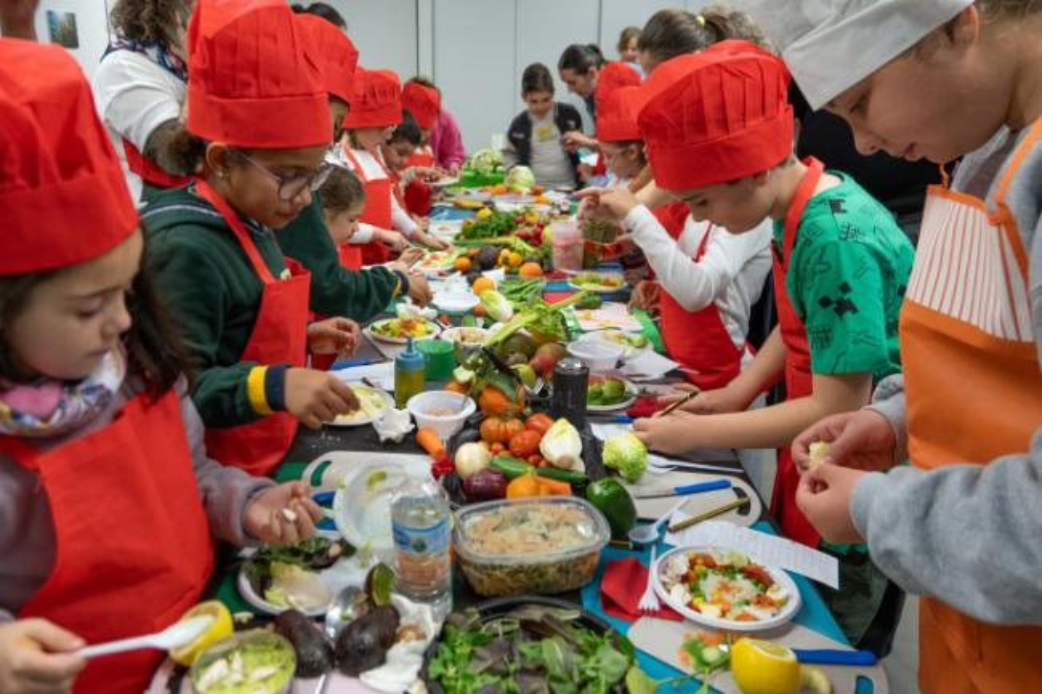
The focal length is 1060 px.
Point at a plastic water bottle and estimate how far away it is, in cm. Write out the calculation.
Location: (424, 544)
Endpoints: (415, 480), (436, 614)
Apparent span = sqrt((436 - 415)**2 + (614 - 480)**2) = 136 px
Actual span ~ 15.8 cm
Distance from the camera = focal length * actual span / apparent span = 1060 * 15.8 / 136 = 123.1 cm
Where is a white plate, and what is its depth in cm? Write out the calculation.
Location: (730, 622)
Endpoints: (651, 579), (799, 608)
Apparent span = sqrt((799 - 651)**2 + (608 - 579)**2) = 151 px
Actual span ~ 17.7 cm
Distance from the camera = focal length * actual span / apparent span = 1060 * 17.7 / 151 = 124.3 cm
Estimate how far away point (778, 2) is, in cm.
116.6
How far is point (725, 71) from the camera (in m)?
1.601
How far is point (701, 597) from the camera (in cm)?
127.3
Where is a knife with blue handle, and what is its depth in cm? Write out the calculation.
Location: (682, 489)
Endpoints: (632, 496), (730, 484)
Apparent span = sqrt((730 - 632)**2 + (496 - 484)**2) = 99 px
Actual span ~ 14.4 cm
Distance from the camera = focal length * actual span / apparent span = 1060 * 14.4 / 99 = 154.2 cm
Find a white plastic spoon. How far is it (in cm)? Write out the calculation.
Location: (154, 640)
Endpoints: (77, 654), (212, 624)
Apparent span = sqrt((212 - 77)**2 + (654 - 624)**2) = 138 px
Actual span ~ 14.6 cm
Distance from the camera = focal length * actual span / apparent span = 1060 * 14.6 / 138 = 112.1 cm
